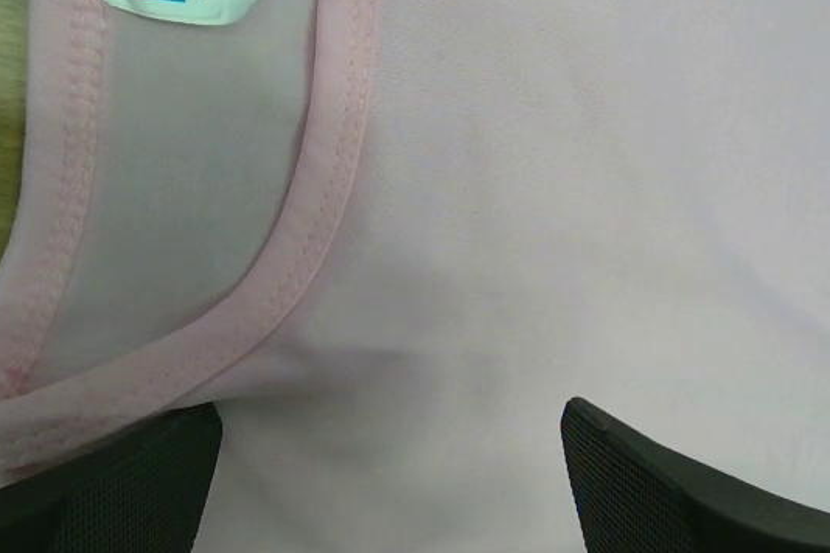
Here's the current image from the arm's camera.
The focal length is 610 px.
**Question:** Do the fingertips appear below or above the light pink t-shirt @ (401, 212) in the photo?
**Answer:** below

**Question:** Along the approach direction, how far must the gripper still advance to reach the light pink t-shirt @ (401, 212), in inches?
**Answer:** about 1.8 inches

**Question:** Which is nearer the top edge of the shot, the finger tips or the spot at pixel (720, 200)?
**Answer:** the spot at pixel (720, 200)

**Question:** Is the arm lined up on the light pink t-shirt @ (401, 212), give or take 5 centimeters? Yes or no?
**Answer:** yes

